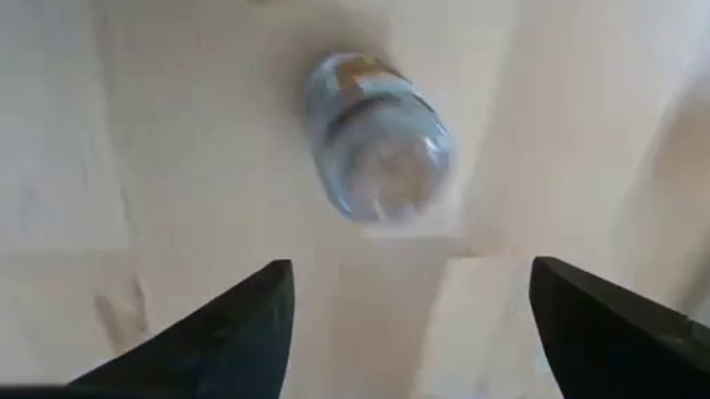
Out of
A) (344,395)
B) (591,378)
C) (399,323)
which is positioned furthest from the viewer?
(344,395)

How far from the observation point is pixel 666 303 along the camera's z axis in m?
0.287

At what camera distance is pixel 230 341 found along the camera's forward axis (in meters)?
0.069

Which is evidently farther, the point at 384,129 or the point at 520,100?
the point at 520,100

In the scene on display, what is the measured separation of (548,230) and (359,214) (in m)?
0.132

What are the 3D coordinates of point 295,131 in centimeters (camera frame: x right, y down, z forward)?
(-2.1, -2.4, 17.8)

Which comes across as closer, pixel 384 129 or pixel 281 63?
pixel 384 129

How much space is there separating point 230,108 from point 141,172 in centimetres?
4.0

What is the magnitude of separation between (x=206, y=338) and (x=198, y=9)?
0.372 ft

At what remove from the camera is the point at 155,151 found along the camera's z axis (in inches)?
6.77

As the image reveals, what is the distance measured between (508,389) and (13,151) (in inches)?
11.19

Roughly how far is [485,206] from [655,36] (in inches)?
3.62

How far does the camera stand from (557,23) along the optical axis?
6.89 inches

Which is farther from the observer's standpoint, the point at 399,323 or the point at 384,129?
the point at 399,323

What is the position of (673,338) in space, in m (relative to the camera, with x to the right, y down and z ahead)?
(0.044, 0.019, 0.067)

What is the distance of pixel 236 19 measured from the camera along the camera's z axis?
15.3 cm

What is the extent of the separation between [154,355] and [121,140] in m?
0.122

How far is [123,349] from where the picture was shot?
22.1cm

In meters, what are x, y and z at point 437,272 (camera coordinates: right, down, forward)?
(0.039, 0.034, 0.233)

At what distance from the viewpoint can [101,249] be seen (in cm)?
19.0

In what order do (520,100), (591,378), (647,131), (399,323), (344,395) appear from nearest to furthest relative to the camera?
(591,378), (520,100), (647,131), (399,323), (344,395)

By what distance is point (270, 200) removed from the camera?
7.57 inches

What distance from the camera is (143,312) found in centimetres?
21.1
